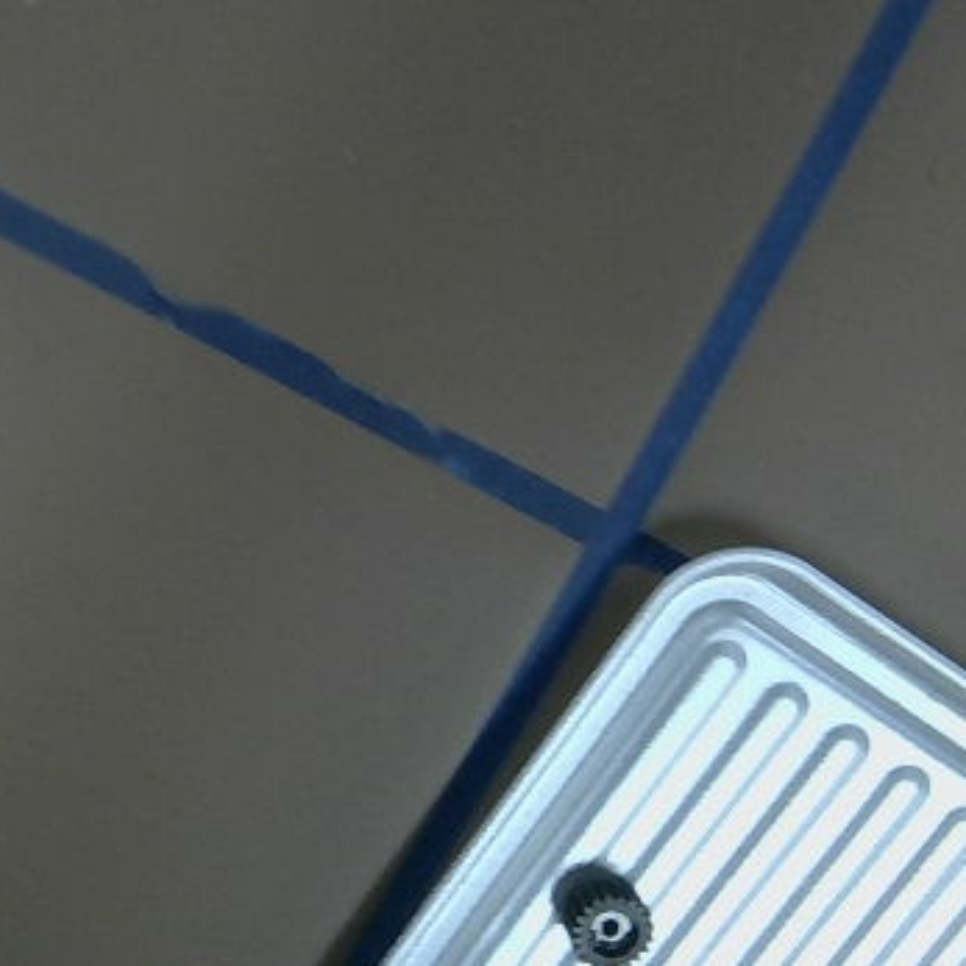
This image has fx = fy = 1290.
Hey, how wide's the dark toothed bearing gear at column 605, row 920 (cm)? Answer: 2.0 centimetres
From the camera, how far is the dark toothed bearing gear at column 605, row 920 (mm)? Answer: 344 millimetres
